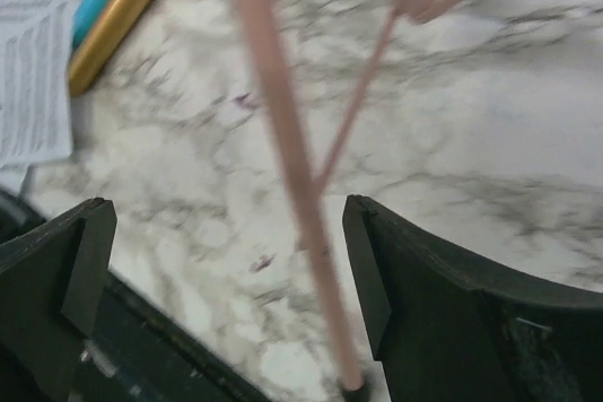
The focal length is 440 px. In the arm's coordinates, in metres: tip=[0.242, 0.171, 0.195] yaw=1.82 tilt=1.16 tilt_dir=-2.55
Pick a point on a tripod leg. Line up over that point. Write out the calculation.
Tripod leg: at (323, 267)
Where the gripper would land: (300, 210)
Offset right in the image ≈ -0.005 m (measured in the arm's xy plane; from this camera angle, the point appears right of the landing spot)
Offset up in the image ≈ -0.025 m
Image right, in the arm's axes = (cos(yaw), sin(yaw)) = (cos(1.82), sin(1.82)) = (-0.247, 0.969)
Image up, in the arm's axes = (-sin(yaw), cos(yaw)) = (-0.969, -0.247)
Move = offset right × image right + offset up × image up = -0.005 × (-0.247, 0.969) + (-0.025) × (-0.969, -0.247) = (0.025, 0.001) m
Goal = tip + move = (0.242, 0.171) + (0.025, 0.001) = (0.267, 0.172) m
Distance to move = √(0.025² + 0.001²) = 0.025 m
Lined up already (within 0.02 m)? 0.025 ≥ 0.02, so no
